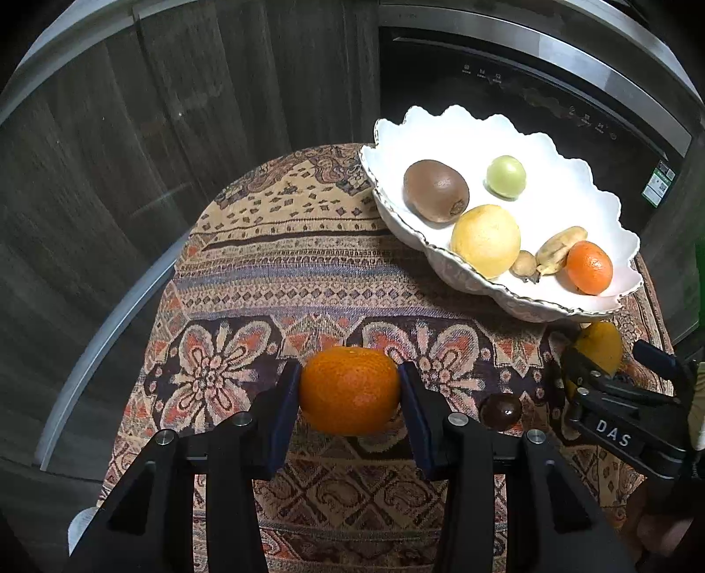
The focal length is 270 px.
Range to the orange mandarin at (x=350, y=389)? Round it. Say it as you would aloud.
four inches
Please determine how far apart the white scalloped bowl at (x=440, y=127) and the patterned cloth at (x=273, y=273) are. Round it. Say it as you would aloud.
ten inches
is the point at (x=271, y=133) behind the white scalloped bowl at (x=440, y=127) depth-wise
yes
How far back from the lens is the patterned cloth at (x=273, y=273)? Round it. Say it as you would aloud.
nine inches
Which is at less depth: the point at (x=367, y=465) or the point at (x=485, y=103)?
the point at (x=367, y=465)
